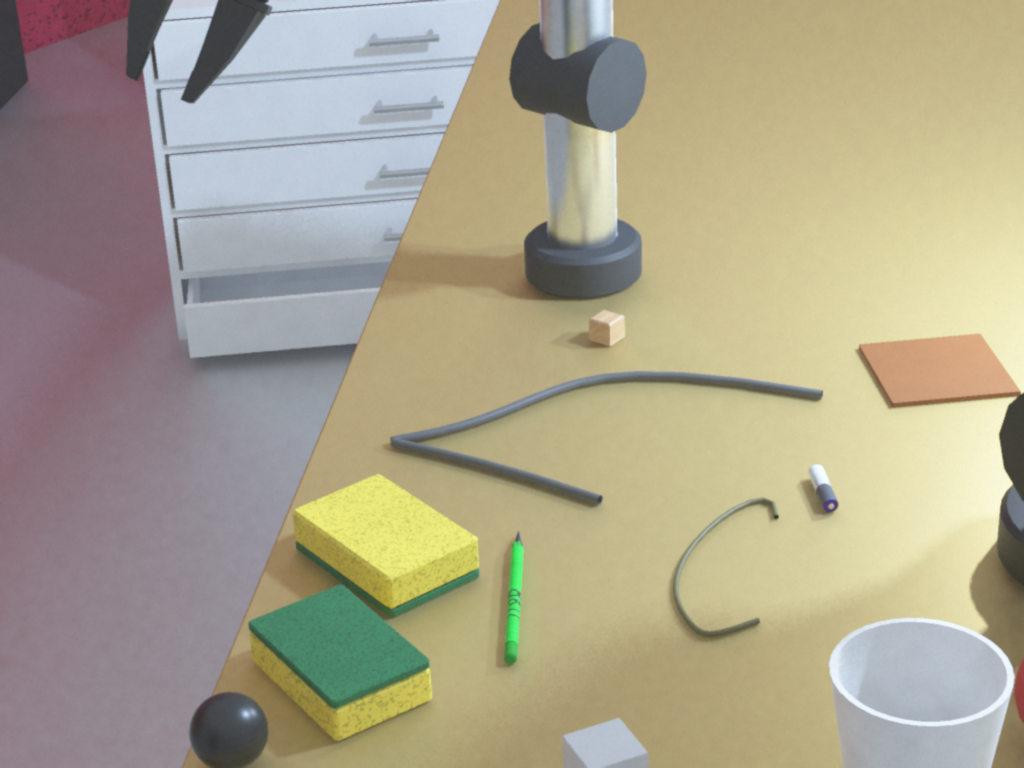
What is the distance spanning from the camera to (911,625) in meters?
1.059

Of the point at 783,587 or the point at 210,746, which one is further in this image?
the point at 783,587

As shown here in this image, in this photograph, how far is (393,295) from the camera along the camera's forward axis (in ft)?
5.405

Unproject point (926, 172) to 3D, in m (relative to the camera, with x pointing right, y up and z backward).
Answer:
(0.365, 0.186, -1.823)

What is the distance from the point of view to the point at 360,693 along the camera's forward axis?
1139mm

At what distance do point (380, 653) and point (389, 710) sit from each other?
33 millimetres

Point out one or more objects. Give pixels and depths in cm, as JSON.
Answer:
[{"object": "pen", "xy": [514, 601], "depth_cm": 124.6}, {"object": "ball", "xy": [228, 731], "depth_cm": 110.2}]

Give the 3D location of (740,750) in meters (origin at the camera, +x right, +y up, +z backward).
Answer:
(0.124, -0.199, -1.123)

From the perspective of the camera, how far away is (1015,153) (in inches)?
72.93

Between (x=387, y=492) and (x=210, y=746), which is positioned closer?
(x=210, y=746)

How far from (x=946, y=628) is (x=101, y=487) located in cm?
192.8

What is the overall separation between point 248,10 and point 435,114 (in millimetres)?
1818

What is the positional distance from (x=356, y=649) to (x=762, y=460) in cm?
35.4

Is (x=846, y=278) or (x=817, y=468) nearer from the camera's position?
(x=817, y=468)

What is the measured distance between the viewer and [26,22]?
443.6cm

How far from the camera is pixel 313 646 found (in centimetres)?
117.7

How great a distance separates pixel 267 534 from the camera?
2.693 meters

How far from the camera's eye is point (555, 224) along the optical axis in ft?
5.333
